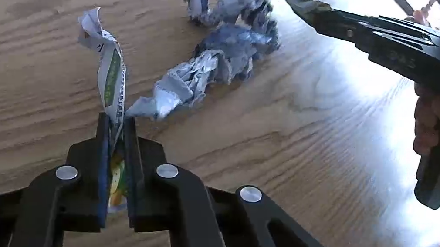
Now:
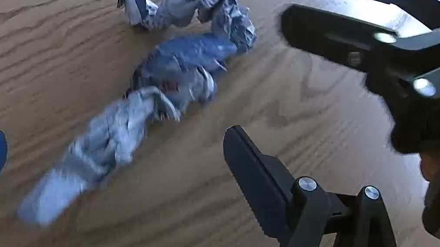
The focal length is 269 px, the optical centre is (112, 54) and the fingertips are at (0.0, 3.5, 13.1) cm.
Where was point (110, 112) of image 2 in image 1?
[188, 62]
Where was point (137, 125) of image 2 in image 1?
[207, 73]
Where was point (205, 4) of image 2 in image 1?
[250, 7]
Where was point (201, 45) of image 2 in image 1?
[248, 32]
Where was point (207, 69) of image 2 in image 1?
[249, 52]
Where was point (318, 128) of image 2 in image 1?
[325, 120]
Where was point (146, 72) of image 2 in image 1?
[209, 43]
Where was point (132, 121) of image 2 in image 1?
[206, 69]
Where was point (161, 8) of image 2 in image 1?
[217, 7]
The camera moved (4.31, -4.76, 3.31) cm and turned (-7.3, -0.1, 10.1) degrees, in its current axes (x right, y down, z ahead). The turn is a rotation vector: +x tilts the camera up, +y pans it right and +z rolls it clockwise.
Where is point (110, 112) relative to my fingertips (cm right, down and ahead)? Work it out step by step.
In image 1: (188, 62)
Lens distortion: small
With the camera's turn undone = (188, 62) rotated by (7.3, 0.1, -10.1) degrees = (186, 14)
Parallax in y = 14 - 112 = -98 px
Pixels from centre = 14 - 54 = -40 px
Depth = (focal length * move down - pixels from centre * move ahead) / parallax = (269 * (-4.76) - (-40) * 3.31) / (-98) = (-1280.44 - (-132.4)) / (-98) = -1148.04 / (-98) = 11.7 cm
Right of the camera = (x - centre x) * depth / focal length = (110 - 112) * 11.7 / 269 = -0.1 cm
Down from the camera = (y - centre y) * depth / focal length = (112 - 54) * 11.7 / 269 = 2.5 cm
From the fingertips = (right, down, depth) - fingertips = (-0.1, 2.5, 11.7) - (0.0, 3.5, 13.1) = (-0.1, -1.0, -1.4) cm
If I closed now, would that point be between the fingertips? maybe
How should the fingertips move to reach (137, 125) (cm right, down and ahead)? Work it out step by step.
In image 1: (207, 73)
Lens distortion: small
With the camera's turn undone = (207, 73) rotated by (7.3, 0.1, -10.1) degrees = (207, 22)
Parallax in y = 22 - 125 = -103 px
Pixels from centre = 22 - 54 = -32 px
Depth = (focal length * move down - pixels from centre * move ahead) / parallax = (269 * (-4.76) - (-32) * 3.31) / (-103) = (-1280.44 - (-105.92)) / (-103) = -1174.52 / (-103) = 11.4 cm
Right of the camera = (x - centre x) * depth / focal length = (137 - 112) * 11.4 / 269 = 1.1 cm
Down from the camera = (y - centre y) * depth / focal length = (125 - 54) * 11.4 / 269 = 3.0 cm
From the fingertips = (right, down, depth) - fingertips = (1.1, 3.0, 11.4) - (0.0, 3.5, 13.1) = (1.1, -0.5, -1.7) cm
If I closed now, would that point be between the fingertips? yes
